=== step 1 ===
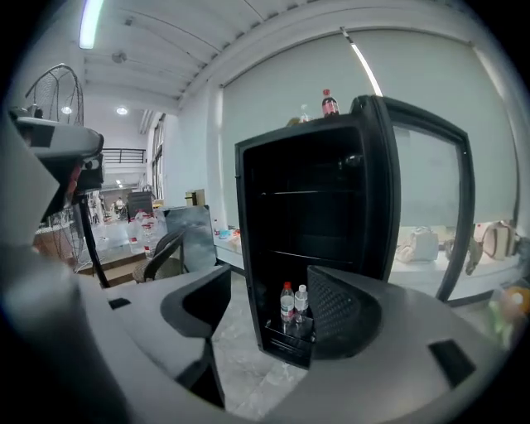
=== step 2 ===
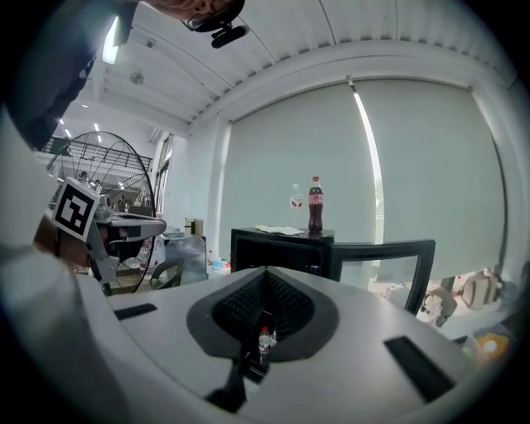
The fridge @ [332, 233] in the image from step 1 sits 0.546 meters from the camera.
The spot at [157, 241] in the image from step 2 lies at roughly 1.273 meters from the camera.
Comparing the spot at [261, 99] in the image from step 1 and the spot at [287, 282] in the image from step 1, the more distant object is the spot at [261, 99] in the image from step 1.
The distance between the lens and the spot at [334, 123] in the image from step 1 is 0.234 meters.
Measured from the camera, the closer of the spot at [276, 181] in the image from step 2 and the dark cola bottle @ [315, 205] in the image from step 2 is the dark cola bottle @ [315, 205] in the image from step 2.
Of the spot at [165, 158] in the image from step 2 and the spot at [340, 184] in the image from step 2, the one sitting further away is the spot at [165, 158] in the image from step 2.
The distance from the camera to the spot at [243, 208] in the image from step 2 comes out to 1.544 meters.
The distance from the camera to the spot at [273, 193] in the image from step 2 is 1.330 meters.
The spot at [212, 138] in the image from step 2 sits 1.782 meters from the camera.
